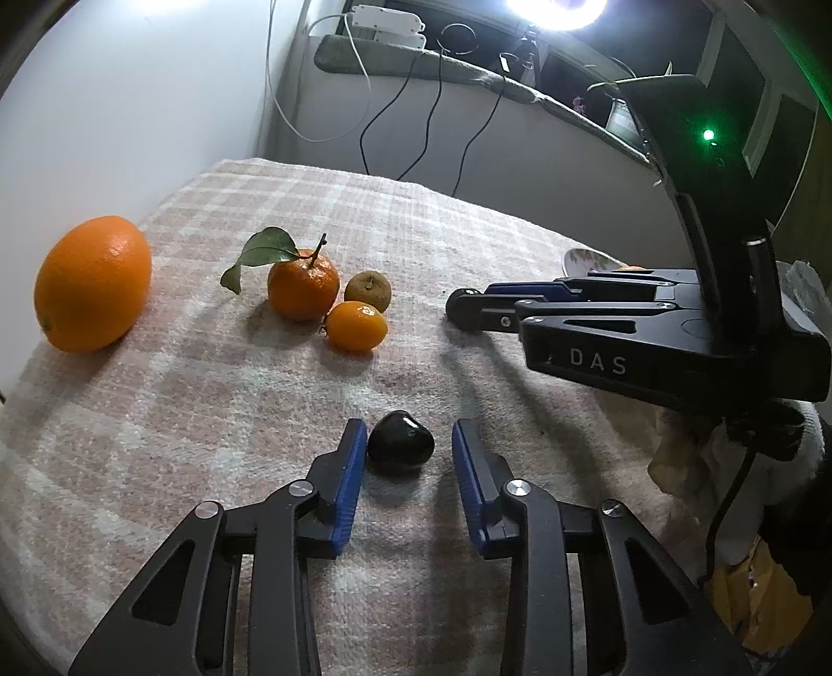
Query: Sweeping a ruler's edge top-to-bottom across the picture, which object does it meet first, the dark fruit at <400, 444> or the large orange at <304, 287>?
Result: the large orange
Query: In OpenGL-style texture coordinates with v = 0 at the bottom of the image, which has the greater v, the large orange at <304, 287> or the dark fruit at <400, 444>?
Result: the large orange
